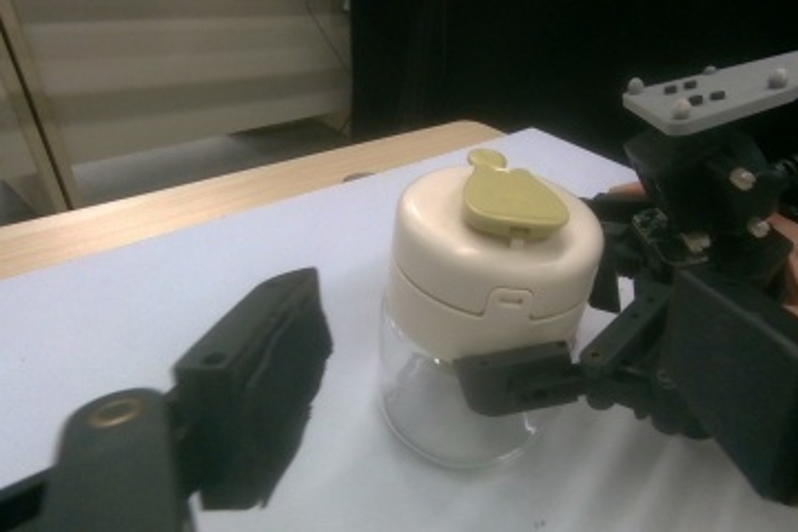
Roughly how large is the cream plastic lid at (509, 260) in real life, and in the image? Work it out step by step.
Actual size ≈ 7.1 cm
Opposite edges: (392, 245), (595, 271)
Size in pixels = √((595 - 392)² + (271 - 245)²) = 205 px
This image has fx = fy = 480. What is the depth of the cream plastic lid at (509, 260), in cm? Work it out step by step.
Depth = focal length · actual size / size in pixels = 480 · 7.1 / 205 = 16.6 cm
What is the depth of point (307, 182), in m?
0.462
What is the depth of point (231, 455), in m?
0.066
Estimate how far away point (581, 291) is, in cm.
16.7
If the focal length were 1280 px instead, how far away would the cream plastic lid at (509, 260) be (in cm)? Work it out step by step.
Depth = focal length · actual size / size in pixels = 1280 · 7.1 / 205 = 44.3 cm
